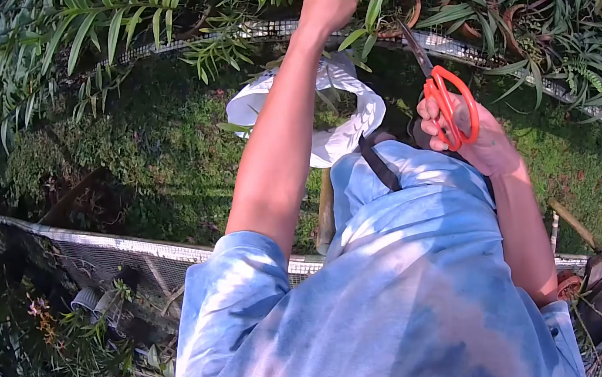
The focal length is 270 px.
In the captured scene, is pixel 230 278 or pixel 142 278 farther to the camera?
pixel 142 278

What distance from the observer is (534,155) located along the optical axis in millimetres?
1073

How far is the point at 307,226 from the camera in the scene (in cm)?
146.3

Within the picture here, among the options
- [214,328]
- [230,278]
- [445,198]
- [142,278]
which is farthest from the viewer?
[142,278]

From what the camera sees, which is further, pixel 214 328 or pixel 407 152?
pixel 407 152

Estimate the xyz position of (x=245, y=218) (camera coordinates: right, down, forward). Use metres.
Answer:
(-0.062, 0.032, 0.296)

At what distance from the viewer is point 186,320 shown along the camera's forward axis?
9.57 inches

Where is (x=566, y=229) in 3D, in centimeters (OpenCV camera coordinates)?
(182.9, 22.6, 116.0)

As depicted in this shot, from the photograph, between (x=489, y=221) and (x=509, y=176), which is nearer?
(x=509, y=176)

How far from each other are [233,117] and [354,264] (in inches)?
20.79

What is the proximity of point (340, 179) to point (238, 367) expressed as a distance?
0.373 meters

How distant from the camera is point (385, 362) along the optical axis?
15.4cm

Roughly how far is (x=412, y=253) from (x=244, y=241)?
17.6cm

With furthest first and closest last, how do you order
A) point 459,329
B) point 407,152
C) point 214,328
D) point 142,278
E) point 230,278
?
point 142,278, point 407,152, point 230,278, point 214,328, point 459,329

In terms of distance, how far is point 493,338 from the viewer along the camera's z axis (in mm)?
155

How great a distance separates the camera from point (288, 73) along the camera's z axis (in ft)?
1.031

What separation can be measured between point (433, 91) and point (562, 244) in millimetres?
1934

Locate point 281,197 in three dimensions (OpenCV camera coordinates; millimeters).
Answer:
(-22, 10, 308)

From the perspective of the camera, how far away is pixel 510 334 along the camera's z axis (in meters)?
0.155

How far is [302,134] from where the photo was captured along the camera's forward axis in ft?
1.041

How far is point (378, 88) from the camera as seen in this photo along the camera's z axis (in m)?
1.158

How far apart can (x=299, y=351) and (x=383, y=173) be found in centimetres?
29.3

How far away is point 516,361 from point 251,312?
23.3 centimetres
